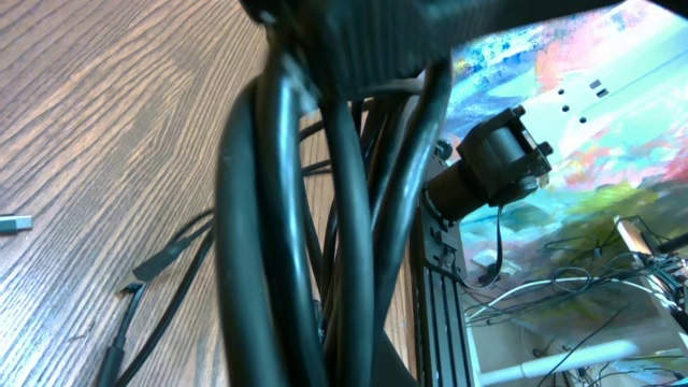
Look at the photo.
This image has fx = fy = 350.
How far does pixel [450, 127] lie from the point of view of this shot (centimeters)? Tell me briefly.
Measured from the camera, pixel [450, 127] is 106.0 cm away.

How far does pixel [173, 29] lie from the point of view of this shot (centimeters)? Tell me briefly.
Measured from the camera, pixel [173, 29] is 37.7 cm away.

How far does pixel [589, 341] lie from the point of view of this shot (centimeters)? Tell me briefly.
Measured from the camera, pixel [589, 341] is 129.2 cm away.

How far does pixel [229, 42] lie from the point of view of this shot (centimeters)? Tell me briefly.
Measured from the camera, pixel [229, 42] is 42.2 cm away.

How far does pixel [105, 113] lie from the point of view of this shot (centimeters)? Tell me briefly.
Measured from the camera, pixel [105, 113] is 27.9 cm away.

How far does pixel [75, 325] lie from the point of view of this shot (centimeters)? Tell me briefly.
Measured from the camera, pixel [75, 325] is 20.0 cm away.

